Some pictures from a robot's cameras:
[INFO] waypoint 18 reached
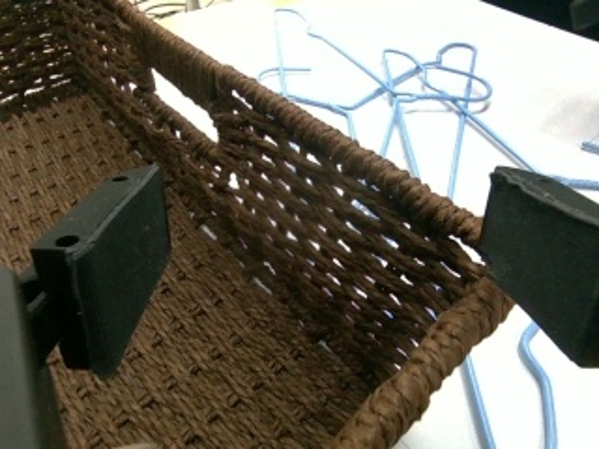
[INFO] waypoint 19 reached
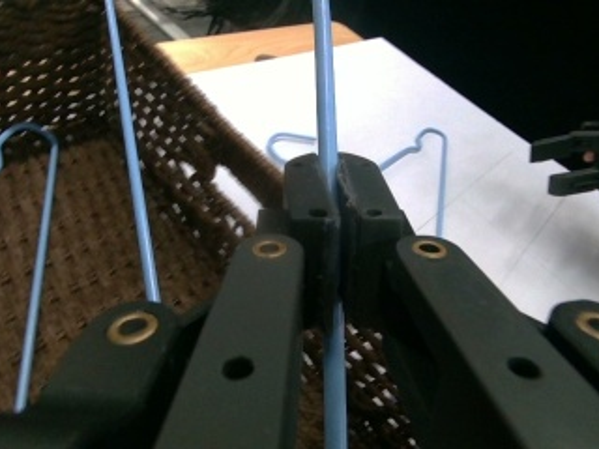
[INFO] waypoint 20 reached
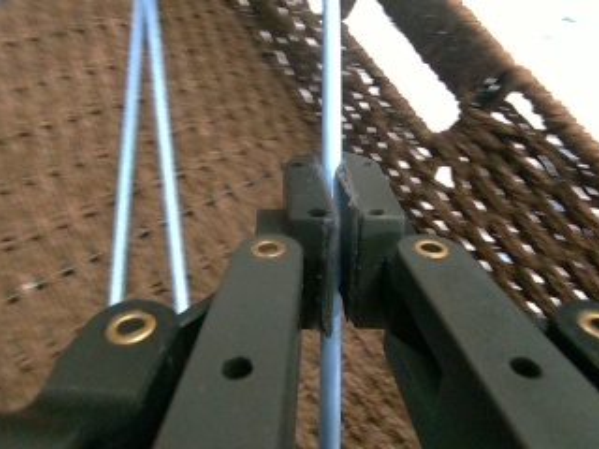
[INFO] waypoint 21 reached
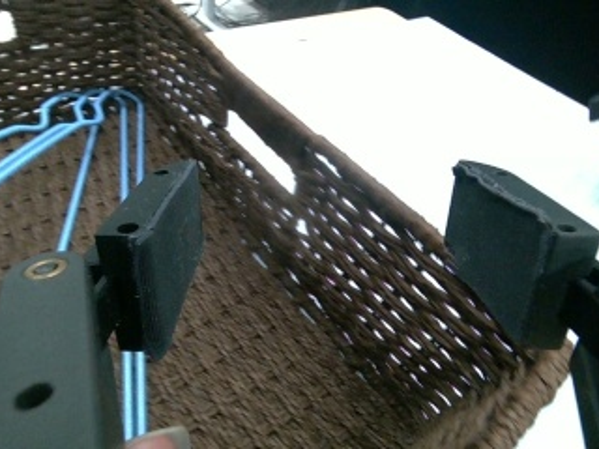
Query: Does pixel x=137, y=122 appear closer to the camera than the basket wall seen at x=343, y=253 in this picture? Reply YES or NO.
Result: NO
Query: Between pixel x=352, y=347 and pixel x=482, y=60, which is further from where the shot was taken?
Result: It's pixel x=482, y=60.
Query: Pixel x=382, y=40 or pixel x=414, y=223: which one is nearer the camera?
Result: It looks like pixel x=414, y=223 is nearer.
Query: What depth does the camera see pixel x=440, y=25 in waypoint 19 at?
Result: Pixel x=440, y=25 in waypoint 19 sits about 104.3 cm away.
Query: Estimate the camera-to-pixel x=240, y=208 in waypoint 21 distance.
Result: Depth: 29.2 cm.
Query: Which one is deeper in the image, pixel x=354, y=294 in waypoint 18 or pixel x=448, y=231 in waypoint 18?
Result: Pixel x=354, y=294 in waypoint 18, it's more distant.
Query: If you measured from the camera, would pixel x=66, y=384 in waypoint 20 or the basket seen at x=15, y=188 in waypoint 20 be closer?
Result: Pixel x=66, y=384 in waypoint 20 is the nearer one.
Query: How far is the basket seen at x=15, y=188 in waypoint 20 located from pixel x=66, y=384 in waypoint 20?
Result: Best guess: 16.4 cm.
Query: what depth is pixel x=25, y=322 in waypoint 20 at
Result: About 16.0 cm from the camera.
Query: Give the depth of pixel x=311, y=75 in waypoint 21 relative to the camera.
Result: It's roughly 48.1 cm from the lens.
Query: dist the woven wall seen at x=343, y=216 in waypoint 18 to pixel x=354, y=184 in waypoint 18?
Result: 1.6 cm
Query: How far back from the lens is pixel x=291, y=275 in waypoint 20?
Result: Around 7.2 cm.
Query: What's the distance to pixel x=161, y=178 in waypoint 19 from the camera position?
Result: 29.9 cm, roughly.
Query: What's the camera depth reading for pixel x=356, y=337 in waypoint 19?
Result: 22.1 cm from the camera.
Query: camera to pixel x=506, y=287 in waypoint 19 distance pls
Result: Looks like 38.9 cm.
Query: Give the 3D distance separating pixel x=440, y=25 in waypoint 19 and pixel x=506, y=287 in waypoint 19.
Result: 88.7 cm
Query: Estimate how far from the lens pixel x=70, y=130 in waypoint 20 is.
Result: It's 19.9 cm away.
